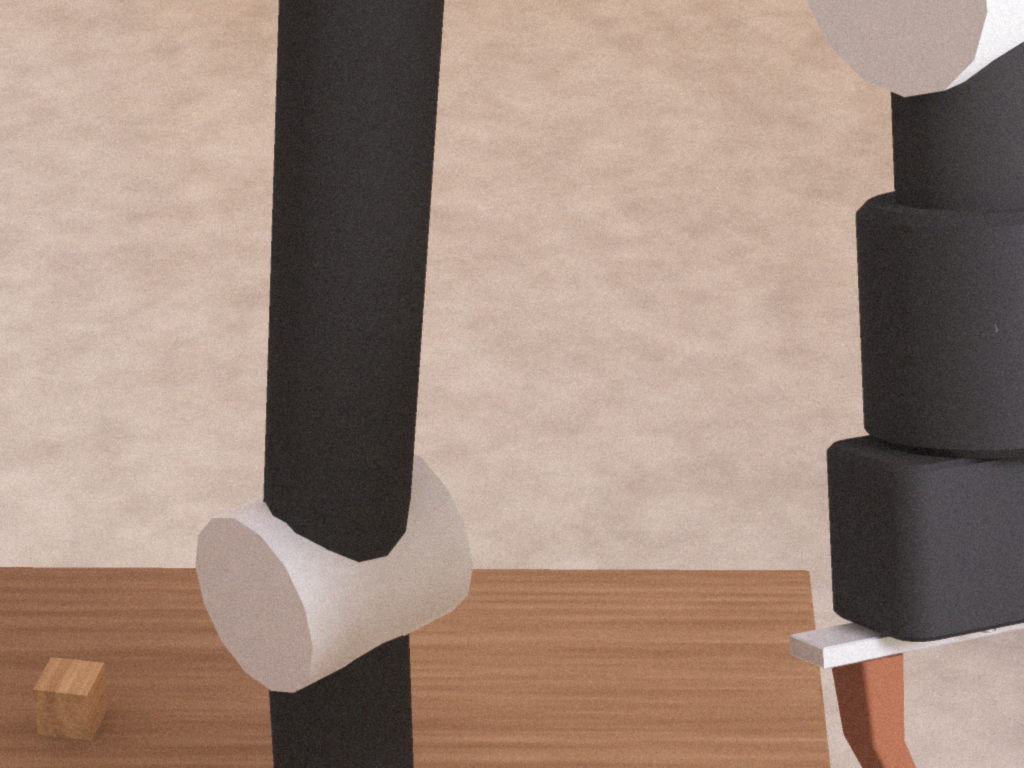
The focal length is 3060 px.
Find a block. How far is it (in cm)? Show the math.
Location: (71, 698)
Opposite edges: (66, 737), (74, 660)
Apparent span = √((74 - 66)² + (737 - 660)²) = 77 px
Actual span ≈ 3.2 cm
Depth = focal length · actual span / apparent span = 3060 · 3.2 / 77 = 127.2 cm
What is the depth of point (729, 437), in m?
2.98
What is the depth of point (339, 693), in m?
1.08
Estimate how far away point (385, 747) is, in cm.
110.4
